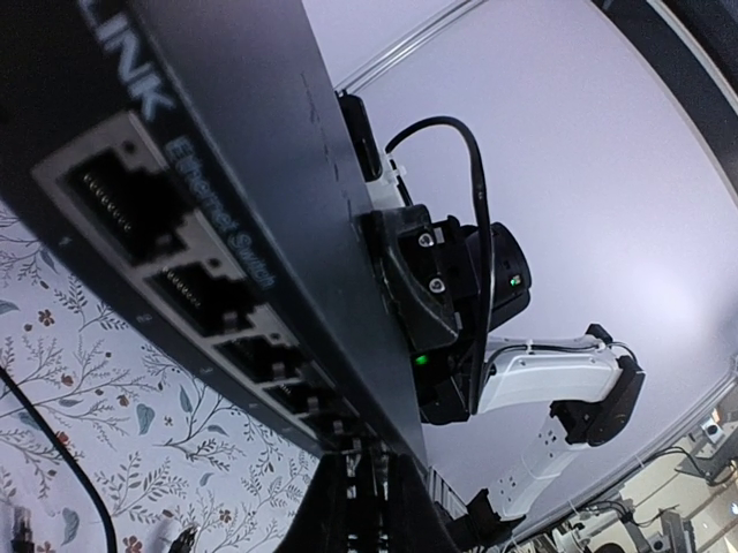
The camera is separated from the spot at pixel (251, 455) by 38.4 cm.
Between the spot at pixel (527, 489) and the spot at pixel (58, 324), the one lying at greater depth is the spot at pixel (527, 489).
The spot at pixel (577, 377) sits 33.5 cm from the camera.
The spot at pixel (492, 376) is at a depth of 30.5 cm.
